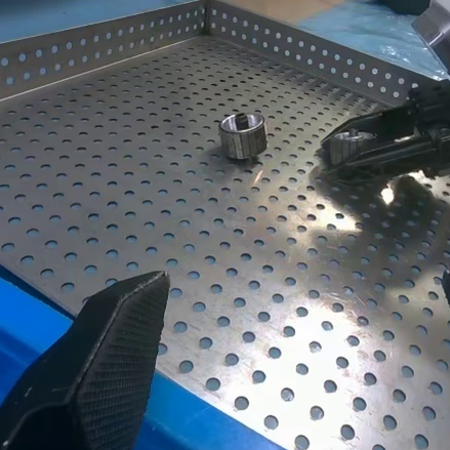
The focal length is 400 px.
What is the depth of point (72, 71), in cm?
37.7
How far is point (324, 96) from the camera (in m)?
0.428
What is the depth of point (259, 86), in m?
0.421
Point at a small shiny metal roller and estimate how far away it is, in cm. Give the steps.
Location: (243, 132)
Edges: (220, 139), (266, 132)
Apparent size = sqrt((266 - 220)^2 + (139 - 132)^2) = 47 px
Real size ≈ 3.6 cm
Distance from the camera = focal length * real size / apparent size = 400 * 3.6 / 47 = 30.6 cm
